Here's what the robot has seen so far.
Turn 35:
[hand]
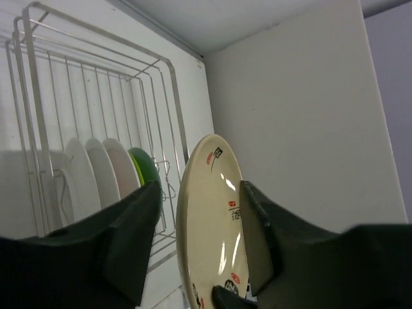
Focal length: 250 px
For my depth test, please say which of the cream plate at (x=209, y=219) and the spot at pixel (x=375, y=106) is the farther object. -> the spot at pixel (x=375, y=106)
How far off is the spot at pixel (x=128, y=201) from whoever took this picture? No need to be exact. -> roughly 11 centimeters
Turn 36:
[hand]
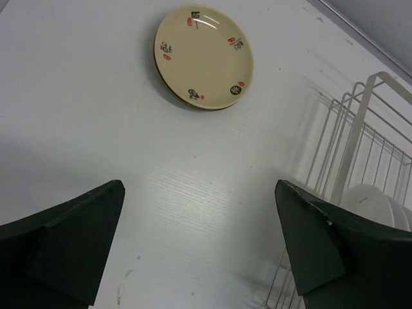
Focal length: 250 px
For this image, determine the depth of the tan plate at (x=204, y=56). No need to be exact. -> roughly 36 centimeters
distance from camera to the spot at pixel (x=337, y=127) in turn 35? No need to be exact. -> roughly 78 centimeters
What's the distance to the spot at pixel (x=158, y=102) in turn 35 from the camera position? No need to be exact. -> roughly 66 centimeters
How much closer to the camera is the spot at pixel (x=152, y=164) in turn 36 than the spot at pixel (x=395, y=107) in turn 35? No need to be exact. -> 43 centimeters
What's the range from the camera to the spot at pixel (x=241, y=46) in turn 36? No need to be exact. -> roughly 38 centimeters
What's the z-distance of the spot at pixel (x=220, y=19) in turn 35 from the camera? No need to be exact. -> roughly 79 centimeters
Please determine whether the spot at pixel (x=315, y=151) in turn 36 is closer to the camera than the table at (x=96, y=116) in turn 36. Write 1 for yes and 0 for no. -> 0
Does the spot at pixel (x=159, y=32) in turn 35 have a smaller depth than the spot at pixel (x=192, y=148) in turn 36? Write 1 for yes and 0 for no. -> 0
